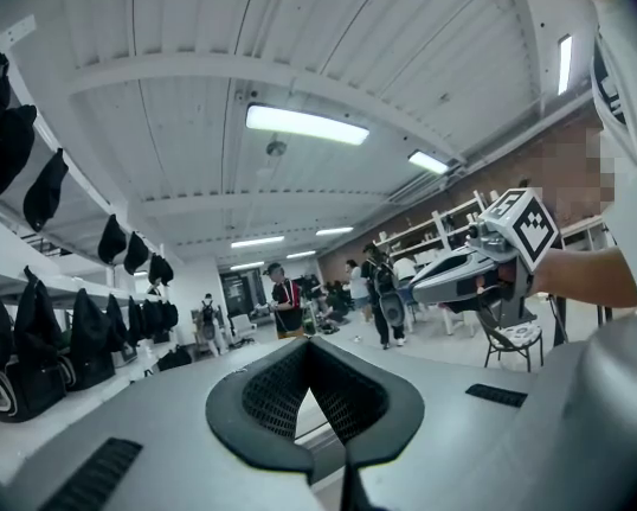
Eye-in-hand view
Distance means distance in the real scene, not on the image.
Q: Compute the norm of the vector from the spot at (x=374, y=114) to the spot at (x=317, y=149). Reply in plain English.
A: Around 0.91 m.
Q: As seen in the photo, which lies farther from the camera: the spot at (x=374, y=114) or the spot at (x=317, y=149)? Reply in plain English.
A: That's the spot at (x=317, y=149).
Q: What distance separates the spot at (x=370, y=321) from the spot at (x=251, y=242)? Reply in plain English.
A: 3.31 m or so.
Q: which is deeper the spot at (x=322, y=173) or the spot at (x=334, y=210)
Reply in plain English.
A: The spot at (x=334, y=210) is deeper.
